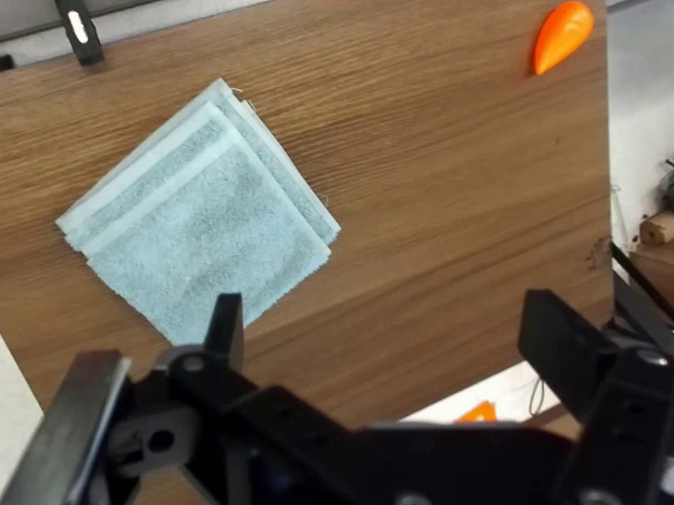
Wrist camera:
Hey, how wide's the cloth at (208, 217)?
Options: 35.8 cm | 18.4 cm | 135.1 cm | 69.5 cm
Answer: 18.4 cm
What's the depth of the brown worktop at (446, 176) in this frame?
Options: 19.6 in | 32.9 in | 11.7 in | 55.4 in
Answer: 19.6 in
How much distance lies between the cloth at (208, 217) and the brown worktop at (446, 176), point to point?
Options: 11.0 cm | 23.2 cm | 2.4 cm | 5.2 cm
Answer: 23.2 cm
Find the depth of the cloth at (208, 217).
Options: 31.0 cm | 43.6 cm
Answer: 43.6 cm
